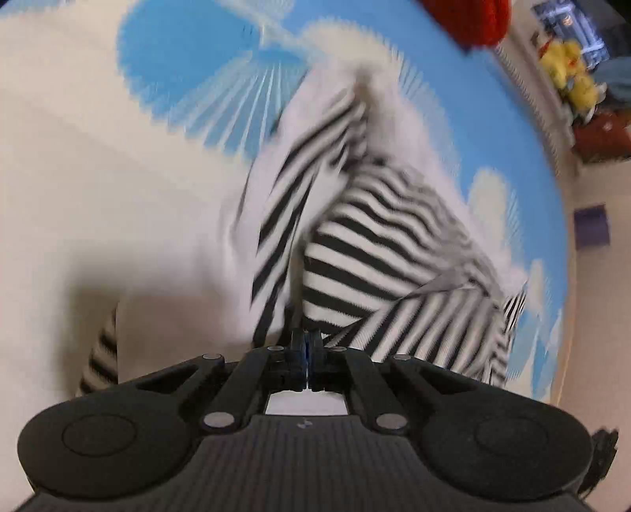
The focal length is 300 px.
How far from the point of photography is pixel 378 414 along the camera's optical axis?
61mm

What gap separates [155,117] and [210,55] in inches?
2.96

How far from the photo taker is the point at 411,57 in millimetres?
335

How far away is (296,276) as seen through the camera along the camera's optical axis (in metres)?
0.207

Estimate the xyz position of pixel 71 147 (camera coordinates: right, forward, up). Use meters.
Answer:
(-0.152, 0.132, 0.075)

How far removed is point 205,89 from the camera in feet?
0.600

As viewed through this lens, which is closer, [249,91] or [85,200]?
[85,200]

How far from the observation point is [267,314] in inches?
7.66

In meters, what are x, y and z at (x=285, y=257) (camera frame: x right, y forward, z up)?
(-0.016, 0.204, 0.004)

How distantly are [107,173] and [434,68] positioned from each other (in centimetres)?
47.6

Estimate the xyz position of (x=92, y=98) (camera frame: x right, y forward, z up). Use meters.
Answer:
(-0.148, 0.138, 0.114)

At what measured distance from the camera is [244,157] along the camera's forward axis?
0.649 feet

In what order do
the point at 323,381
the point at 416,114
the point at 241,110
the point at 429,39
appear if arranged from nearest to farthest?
the point at 323,381, the point at 241,110, the point at 416,114, the point at 429,39

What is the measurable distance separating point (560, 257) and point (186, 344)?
111.5 cm

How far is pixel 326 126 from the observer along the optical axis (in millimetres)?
225

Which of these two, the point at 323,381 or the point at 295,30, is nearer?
the point at 323,381

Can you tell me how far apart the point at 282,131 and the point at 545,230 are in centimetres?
80.1

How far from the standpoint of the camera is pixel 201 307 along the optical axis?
17.5 centimetres

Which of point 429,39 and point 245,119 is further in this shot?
point 429,39

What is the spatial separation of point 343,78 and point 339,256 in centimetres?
18.9

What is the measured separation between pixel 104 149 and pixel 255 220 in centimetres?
11.7

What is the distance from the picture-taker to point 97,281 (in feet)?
0.465

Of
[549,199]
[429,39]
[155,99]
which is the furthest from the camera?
[549,199]
